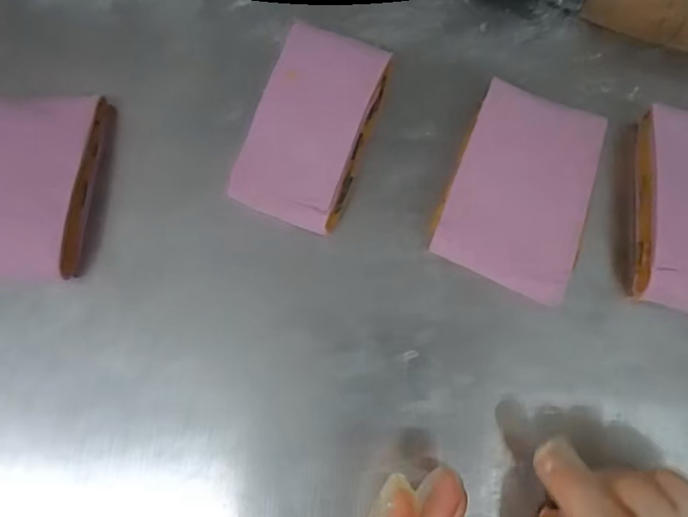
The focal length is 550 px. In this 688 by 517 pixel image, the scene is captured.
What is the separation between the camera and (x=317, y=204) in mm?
282

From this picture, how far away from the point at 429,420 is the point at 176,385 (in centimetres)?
13.0

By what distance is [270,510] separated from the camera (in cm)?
27.5

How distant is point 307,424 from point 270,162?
0.14m

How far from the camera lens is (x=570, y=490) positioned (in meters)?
0.23

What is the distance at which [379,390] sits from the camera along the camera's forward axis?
11.29 inches

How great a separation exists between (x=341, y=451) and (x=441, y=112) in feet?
0.64

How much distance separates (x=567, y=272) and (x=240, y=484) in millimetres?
195

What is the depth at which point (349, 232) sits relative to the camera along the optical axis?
297mm

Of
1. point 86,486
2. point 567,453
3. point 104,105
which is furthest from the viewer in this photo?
point 104,105

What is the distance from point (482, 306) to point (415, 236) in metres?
0.05

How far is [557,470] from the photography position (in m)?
0.23

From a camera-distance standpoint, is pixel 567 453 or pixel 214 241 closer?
pixel 567 453

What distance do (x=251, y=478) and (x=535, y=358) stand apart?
0.16 meters

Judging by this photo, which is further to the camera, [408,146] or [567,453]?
[408,146]

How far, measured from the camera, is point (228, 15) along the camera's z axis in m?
0.32

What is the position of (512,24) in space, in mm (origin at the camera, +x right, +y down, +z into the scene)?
(98, -136, 319)

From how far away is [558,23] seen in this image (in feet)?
1.04

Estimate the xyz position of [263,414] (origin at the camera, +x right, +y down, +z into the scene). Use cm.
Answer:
(-4.2, 8.1, 28.3)

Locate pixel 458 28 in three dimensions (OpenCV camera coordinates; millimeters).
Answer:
(66, -133, 319)

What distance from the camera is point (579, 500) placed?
0.22 metres

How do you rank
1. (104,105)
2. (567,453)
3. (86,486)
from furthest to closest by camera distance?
(104,105)
(86,486)
(567,453)

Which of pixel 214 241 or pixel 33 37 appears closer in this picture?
pixel 214 241
